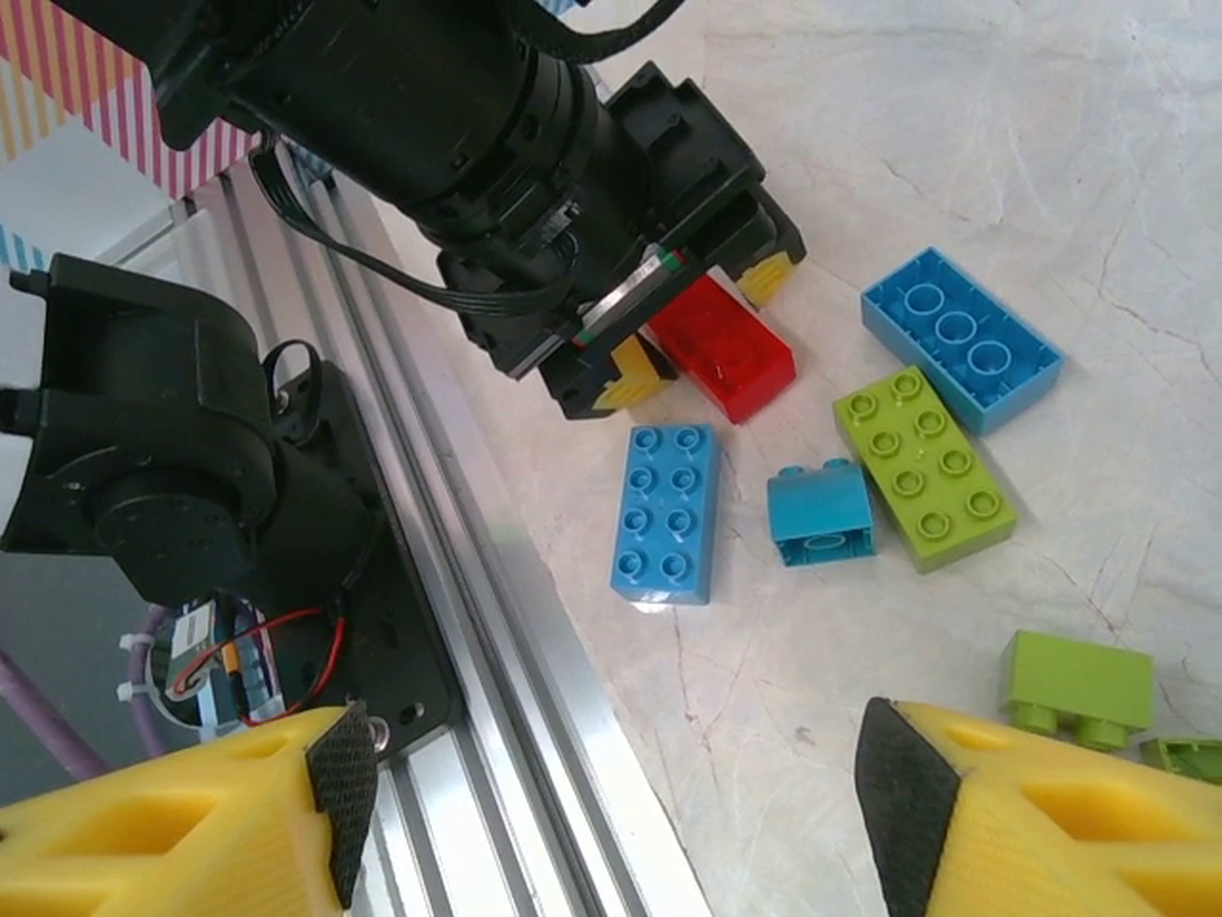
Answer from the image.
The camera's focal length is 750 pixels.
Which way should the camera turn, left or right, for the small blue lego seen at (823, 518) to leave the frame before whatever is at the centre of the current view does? Left.
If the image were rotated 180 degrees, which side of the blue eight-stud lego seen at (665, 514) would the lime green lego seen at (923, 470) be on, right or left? Left.
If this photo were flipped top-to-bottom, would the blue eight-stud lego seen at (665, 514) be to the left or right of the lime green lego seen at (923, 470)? Left.
